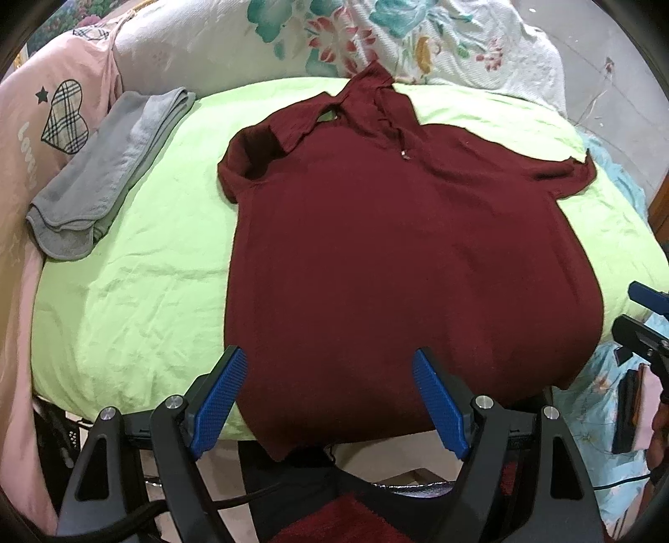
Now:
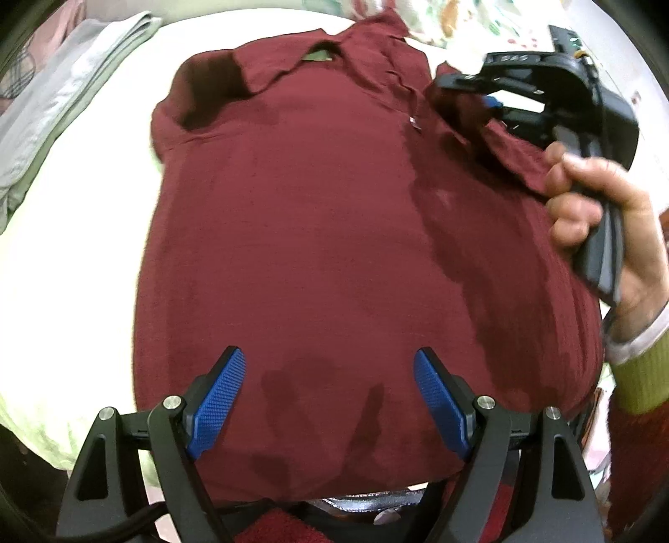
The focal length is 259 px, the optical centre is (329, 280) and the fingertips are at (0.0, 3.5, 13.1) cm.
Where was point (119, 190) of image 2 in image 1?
[202, 225]
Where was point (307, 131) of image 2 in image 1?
[330, 175]
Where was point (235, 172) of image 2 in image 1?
[288, 206]
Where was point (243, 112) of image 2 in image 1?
[284, 165]
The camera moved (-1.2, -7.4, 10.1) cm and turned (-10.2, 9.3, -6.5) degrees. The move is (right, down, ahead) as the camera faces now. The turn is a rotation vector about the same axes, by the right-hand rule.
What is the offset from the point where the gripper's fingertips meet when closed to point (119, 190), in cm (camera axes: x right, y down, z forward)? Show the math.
In image 1: (202, 225)
Lens distortion: too large to triangulate
Estimated depth ≈ 18.1 cm
Right of the camera ≈ -20.7 cm
Down from the camera ≈ -9.0 cm
From the fingertips = (right, down, depth) − fingertips = (-20.7, -9.0, 18.1) − (0.0, 3.5, 13.1) = (-20.7, -12.5, 5.0) cm
If I closed now, would that point be between the fingertips? no
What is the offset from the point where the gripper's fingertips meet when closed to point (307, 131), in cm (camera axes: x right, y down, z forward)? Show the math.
In image 1: (330, 175)
Lens distortion: too large to triangulate
Estimated depth ≈ 22.2 cm
Right of the camera ≈ -2.1 cm
Down from the camera ≈ -14.6 cm
From the fingertips = (right, down, depth) − fingertips = (-2.1, -14.6, 22.2) − (0.0, 3.5, 13.1) = (-2.1, -18.1, 9.1) cm
If I closed now, would that point be between the fingertips? no
